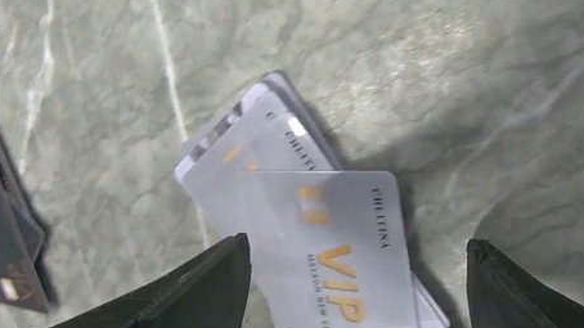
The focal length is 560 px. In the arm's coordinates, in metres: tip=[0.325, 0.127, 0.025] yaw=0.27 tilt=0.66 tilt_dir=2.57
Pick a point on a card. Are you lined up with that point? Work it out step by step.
Card: pixel (331, 246)
Spot straight below the gripper: (375, 230)
Gap right in the picture ~ -0.015 m
Gap up in the picture ~ -0.008 m
Picture right, in the arm's axes = (cos(yaw), sin(yaw)) = (cos(0.27), sin(0.27)) = (0.964, 0.267)
Picture up, in the arm's axes = (-sin(yaw), cos(yaw)) = (-0.267, 0.964)
Move = gap right * picture right + gap up * picture up = -0.015 * (0.964, 0.267) + (-0.008) * (-0.267, 0.964) = (-0.012, -0.012) m
New position = tip + move = (0.325, 0.127) + (-0.012, -0.012) = (0.313, 0.115) m
Distance to move = sqrt((-0.012)**2 + (-0.012)**2) = 0.017 m
Lined up (within 0.02 m)? 0.017 < 0.02, so yes
